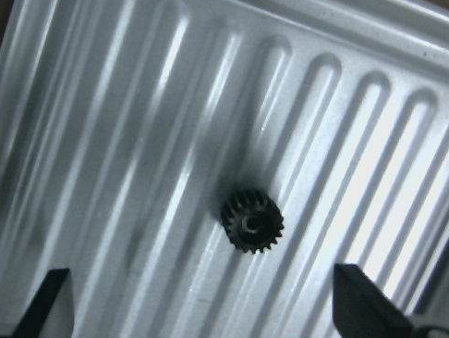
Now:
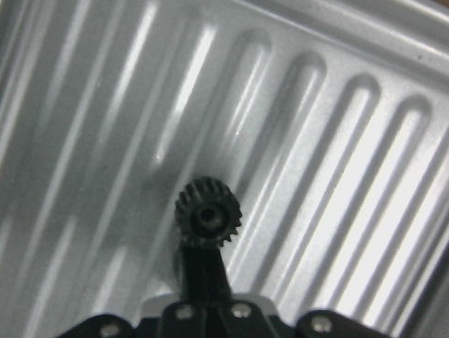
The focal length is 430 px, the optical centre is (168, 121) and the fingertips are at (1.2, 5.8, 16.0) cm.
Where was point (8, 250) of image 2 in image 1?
[60, 241]
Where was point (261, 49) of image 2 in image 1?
[283, 53]
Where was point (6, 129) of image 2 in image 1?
[58, 132]
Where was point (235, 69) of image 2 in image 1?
[259, 72]
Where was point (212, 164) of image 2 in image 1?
[241, 158]
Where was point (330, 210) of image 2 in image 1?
[348, 195]
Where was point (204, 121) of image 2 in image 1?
[233, 119]
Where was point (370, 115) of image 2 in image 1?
[382, 108]
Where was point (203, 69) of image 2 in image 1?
[231, 73]
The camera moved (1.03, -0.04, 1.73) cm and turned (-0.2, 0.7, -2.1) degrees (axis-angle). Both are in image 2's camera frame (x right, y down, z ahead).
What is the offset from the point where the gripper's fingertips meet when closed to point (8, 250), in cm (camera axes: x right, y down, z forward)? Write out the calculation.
Same point in image 1: (60, 241)
Lens distortion: small
Without the rotation = (60, 241) rotated by (0.2, -0.7, 2.1) degrees = (50, 236)
Parallax in x = 50 - 8 = 42 px
Pixels from centre = 50 - 168 = -118 px
Depth = (focal length × move right - pixels from centre × move ahead) / parallax = (430 × 1.03 - (-118) × 1.73) / 42 = (442.9 - (-204.14)) / 42 = 647.04 / 42 = 15.4 cm
Right of the camera = (x - centre x) × depth / focal length = (8 - 168) × 15.4 / 430 = -5.7 cm
Down from the camera = (y - centre y) × depth / focal length = (250 - 121) × 15.4 / 430 = 4.6 cm
From the fingertips = (right, down, depth) - fingertips = (-5.7, 4.6, 15.4) - (1.2, 5.8, 16.0) = (-6.9, -1.2, -0.6) cm
Between the fingers? no
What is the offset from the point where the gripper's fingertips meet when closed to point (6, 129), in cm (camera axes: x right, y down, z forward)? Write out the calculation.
Same point in image 1: (58, 132)
Lens distortion: small
Without the rotation = (58, 132) rotated by (0.2, -0.7, 2.1) degrees = (52, 126)
Parallax in x = 52 - 6 = 46 px
Pixels from centre = 52 - 168 = -116 px
Depth = (focal length × move right - pixels from centre × move ahead) / parallax = (430 × 1.03 - (-116) × 1.73) / 46 = (442.9 - (-200.68)) / 46 = 643.58 / 46 = 14.0 cm
Right of the camera = (x - centre x) × depth / focal length = (6 - 168) × 14.0 / 430 = -5.3 cm
Down from the camera = (y - centre y) × depth / focal length = (129 - 121) × 14.0 / 430 = 0.3 cm
From the fingertips = (right, down, depth) - fingertips = (-5.3, 0.3, 14.0) - (1.2, 5.8, 16.0) = (-6.5, -5.5, -2.0) cm
Between the fingers? no
